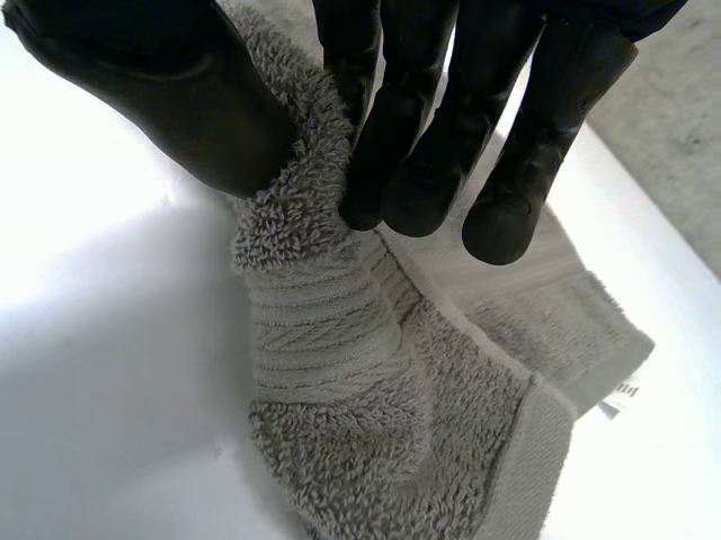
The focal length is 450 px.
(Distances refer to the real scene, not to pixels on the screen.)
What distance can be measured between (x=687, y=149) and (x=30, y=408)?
2.265 ft

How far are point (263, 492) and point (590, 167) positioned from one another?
51.7 centimetres

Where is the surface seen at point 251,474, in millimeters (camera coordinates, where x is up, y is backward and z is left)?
(-62, -131, 31)

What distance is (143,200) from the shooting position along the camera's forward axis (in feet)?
0.503

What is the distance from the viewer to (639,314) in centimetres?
34.0

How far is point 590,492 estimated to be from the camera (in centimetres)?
19.9

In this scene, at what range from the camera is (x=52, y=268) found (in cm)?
13.0

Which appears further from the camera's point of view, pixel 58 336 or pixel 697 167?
pixel 697 167

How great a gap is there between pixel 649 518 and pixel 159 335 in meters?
0.237

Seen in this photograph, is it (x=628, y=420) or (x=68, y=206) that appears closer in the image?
(x=68, y=206)

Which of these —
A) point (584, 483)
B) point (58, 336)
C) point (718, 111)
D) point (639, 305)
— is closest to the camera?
point (58, 336)

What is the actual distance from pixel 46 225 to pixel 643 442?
297mm

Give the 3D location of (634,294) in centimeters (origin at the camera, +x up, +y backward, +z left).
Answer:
(-2.3, -36.2, -22.9)

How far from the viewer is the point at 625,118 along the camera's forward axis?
0.588 m

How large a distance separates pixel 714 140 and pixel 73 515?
693 millimetres

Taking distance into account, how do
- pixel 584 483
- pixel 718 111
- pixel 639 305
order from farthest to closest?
pixel 718 111 > pixel 639 305 > pixel 584 483

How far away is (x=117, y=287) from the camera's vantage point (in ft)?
0.447

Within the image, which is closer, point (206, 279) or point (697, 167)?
point (206, 279)

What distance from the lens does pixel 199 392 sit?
13.4cm

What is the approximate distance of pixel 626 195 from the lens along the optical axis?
0.531 metres

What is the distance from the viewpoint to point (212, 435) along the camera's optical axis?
0.130 metres

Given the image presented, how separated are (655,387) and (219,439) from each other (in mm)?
281

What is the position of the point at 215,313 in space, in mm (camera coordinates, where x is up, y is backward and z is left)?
(-16, -147, 47)
